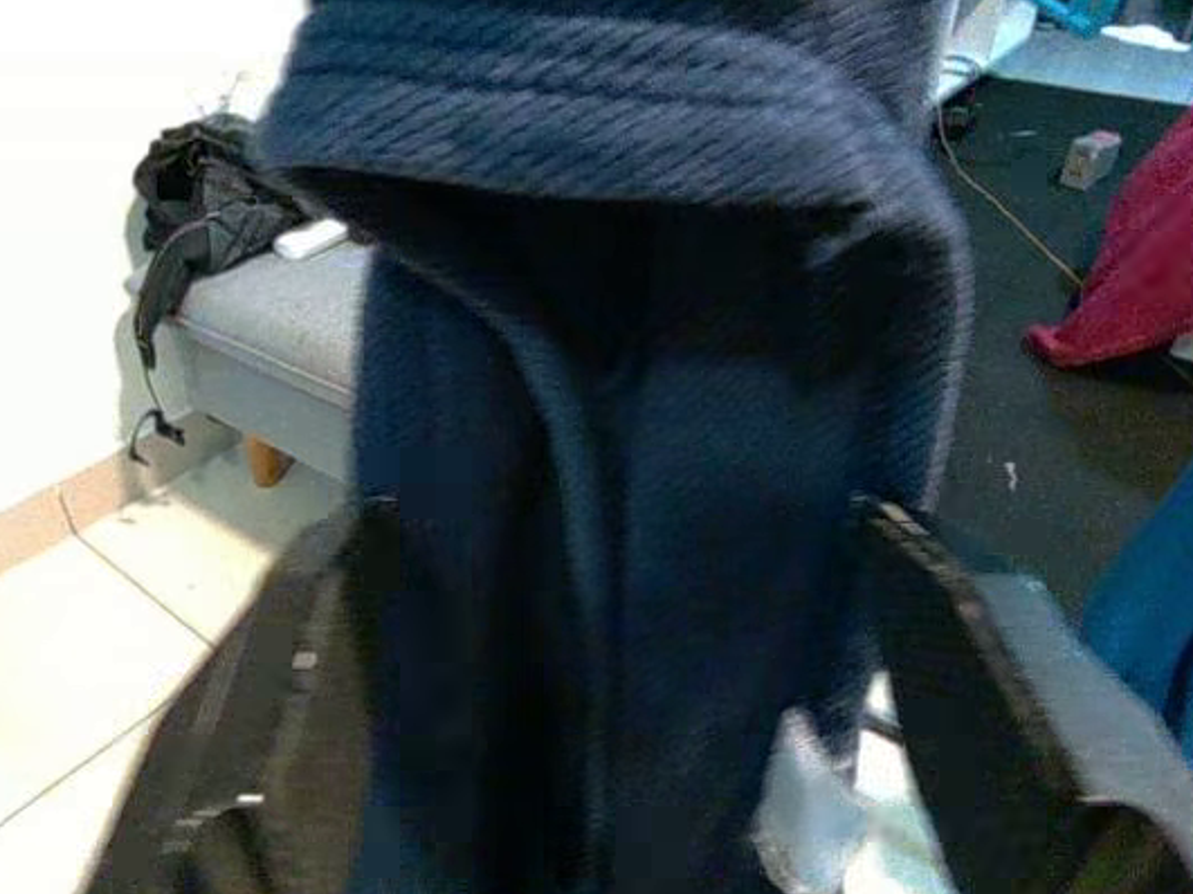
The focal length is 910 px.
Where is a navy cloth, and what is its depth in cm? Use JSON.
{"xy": [612, 106], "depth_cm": 7.6}
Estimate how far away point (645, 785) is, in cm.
11.8
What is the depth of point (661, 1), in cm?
7.7
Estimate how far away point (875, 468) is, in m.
0.10
